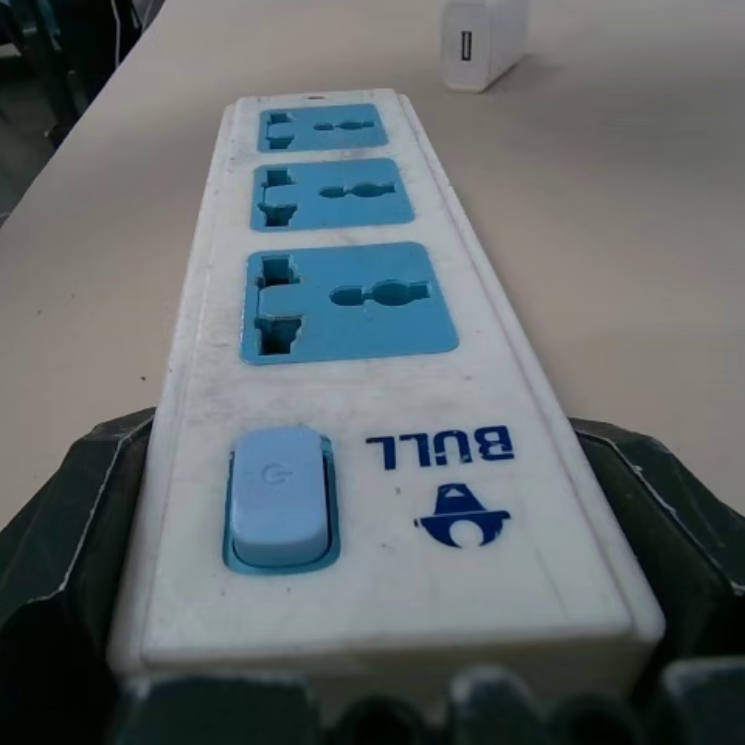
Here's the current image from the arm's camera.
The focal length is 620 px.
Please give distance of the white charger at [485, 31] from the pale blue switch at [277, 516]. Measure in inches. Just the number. 10.0
